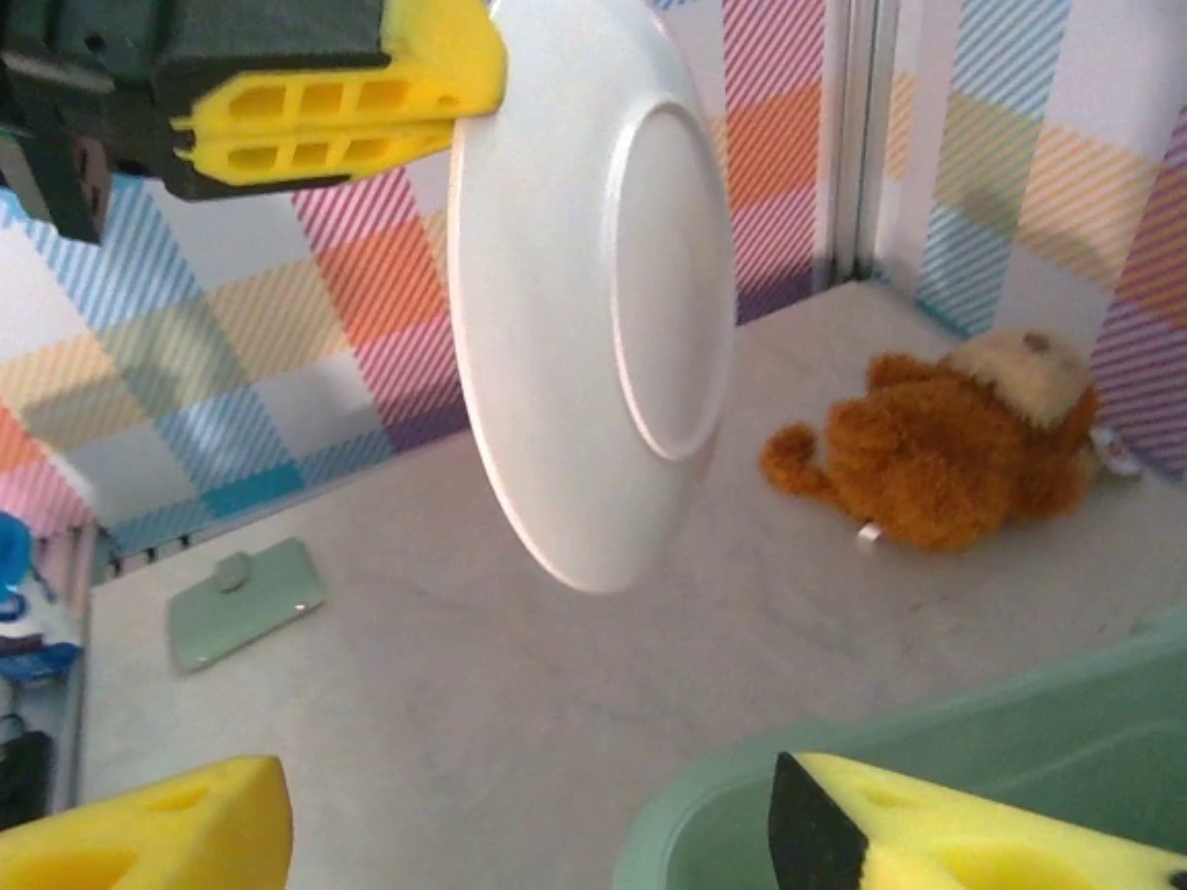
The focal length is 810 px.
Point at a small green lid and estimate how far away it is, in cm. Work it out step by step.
Position in the image: (250, 600)
Edges: (166, 638), (314, 561)
Size in pixels = sqrt((314 - 166)^2 + (638 - 561)^2) = 167 px
True size: about 11.5 cm
Depth = focal length * true size / size in pixels = 810 * 11.5 / 167 = 55.8 cm
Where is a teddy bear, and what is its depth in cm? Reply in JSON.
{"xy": [940, 439], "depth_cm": 45.9}
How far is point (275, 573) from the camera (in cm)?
58.9
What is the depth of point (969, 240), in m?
0.62
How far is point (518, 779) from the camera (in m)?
0.45
